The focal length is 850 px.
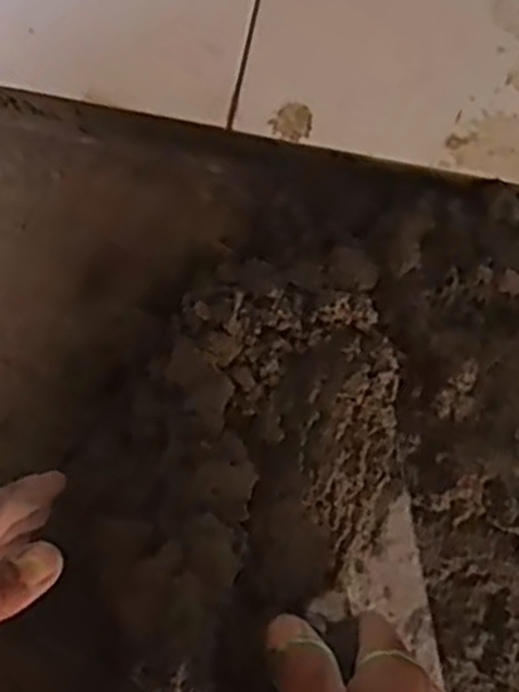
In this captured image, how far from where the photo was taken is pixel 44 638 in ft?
1.509

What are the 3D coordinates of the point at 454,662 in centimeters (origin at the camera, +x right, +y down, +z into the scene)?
(10.0, 16.2, 43.9)

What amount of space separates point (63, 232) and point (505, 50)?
0.289m

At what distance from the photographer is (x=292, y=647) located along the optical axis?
353 millimetres

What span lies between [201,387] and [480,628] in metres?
0.192

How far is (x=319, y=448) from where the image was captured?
418 millimetres

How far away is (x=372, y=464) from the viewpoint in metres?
0.424

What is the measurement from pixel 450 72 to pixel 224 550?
1.007 ft

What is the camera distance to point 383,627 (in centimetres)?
38.1

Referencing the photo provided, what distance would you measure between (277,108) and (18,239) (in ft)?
0.573

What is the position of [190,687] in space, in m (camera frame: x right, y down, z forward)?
(-0.030, 0.149, 0.374)

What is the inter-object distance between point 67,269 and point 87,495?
0.445ft

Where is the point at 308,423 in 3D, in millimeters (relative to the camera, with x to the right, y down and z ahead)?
(24, 39, 422)

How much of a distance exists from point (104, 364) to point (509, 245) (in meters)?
0.244

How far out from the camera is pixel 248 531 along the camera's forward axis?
0.401m

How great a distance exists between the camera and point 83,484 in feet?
1.551

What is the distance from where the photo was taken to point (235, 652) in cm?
39.0

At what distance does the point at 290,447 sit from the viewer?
1.370ft
